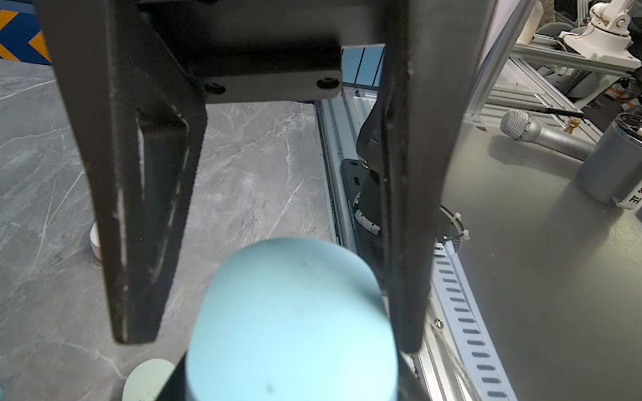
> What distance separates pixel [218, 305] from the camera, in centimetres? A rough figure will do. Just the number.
9
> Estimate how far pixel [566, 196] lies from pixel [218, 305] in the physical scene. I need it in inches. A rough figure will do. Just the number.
27
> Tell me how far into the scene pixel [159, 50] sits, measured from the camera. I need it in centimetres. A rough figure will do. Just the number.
10
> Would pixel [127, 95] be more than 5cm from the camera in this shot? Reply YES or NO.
YES
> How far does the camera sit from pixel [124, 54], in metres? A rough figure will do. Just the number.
0.09
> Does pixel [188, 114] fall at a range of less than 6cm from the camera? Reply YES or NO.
NO
